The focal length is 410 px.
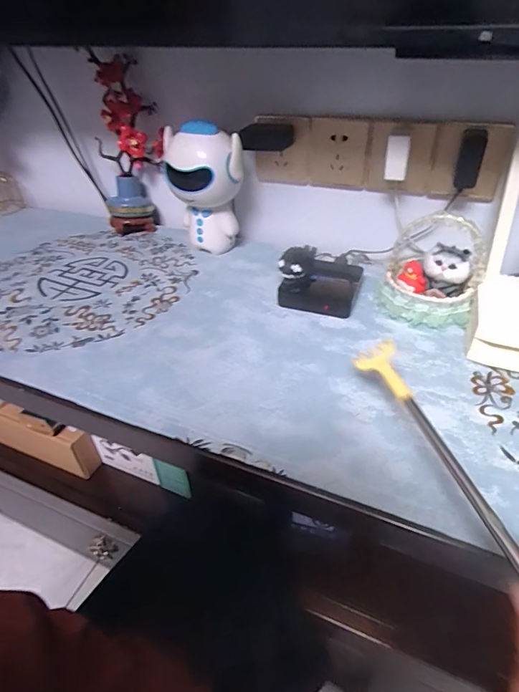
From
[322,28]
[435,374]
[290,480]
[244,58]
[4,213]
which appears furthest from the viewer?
[4,213]

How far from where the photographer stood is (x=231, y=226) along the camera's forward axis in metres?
0.622

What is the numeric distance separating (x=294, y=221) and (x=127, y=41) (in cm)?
32.2

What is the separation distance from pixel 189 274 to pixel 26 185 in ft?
1.650

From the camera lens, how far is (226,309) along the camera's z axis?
541 mm

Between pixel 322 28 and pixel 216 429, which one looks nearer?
pixel 216 429

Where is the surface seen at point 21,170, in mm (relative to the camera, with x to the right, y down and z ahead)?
(-477, -351, 824)

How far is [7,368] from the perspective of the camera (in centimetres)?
45.9

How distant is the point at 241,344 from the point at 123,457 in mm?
272

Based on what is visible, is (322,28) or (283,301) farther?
(322,28)

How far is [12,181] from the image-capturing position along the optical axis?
0.805 metres

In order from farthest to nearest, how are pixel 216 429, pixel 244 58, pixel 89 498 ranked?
pixel 89 498 → pixel 244 58 → pixel 216 429

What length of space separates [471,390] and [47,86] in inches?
27.42

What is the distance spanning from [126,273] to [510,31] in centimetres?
51.3

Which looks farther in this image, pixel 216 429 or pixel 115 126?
pixel 115 126

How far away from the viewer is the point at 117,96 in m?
0.609

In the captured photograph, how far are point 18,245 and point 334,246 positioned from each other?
54.3 centimetres

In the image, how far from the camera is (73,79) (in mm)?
595

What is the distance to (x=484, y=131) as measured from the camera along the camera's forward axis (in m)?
0.492

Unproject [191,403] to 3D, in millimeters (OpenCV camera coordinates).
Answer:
(-69, 58, 414)

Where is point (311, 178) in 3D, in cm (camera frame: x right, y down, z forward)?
(7.7, -24.8, 60.9)

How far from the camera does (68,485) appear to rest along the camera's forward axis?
61.7cm

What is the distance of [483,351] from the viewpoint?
0.442 meters
